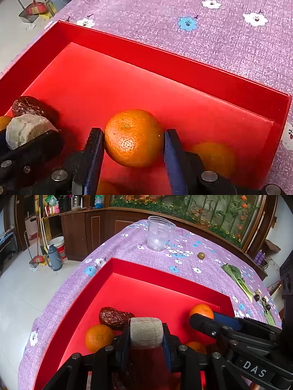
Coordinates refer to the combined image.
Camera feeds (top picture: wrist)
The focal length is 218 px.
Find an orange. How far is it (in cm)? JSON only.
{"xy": [132, 137], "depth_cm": 10.6}
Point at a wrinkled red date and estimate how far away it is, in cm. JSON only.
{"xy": [32, 106], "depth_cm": 17.3}
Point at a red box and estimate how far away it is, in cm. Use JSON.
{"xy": [170, 60], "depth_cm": 15.6}
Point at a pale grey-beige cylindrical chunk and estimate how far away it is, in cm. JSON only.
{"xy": [27, 129], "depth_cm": 13.1}
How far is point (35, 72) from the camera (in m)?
0.23
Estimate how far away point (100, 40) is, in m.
0.20
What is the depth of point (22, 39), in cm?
184.0
